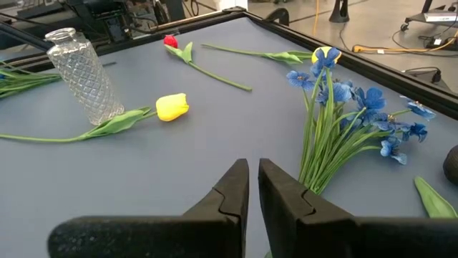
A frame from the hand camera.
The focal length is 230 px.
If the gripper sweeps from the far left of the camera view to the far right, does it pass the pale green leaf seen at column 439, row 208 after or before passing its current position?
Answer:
after
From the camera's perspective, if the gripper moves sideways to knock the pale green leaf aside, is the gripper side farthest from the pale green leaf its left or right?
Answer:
left
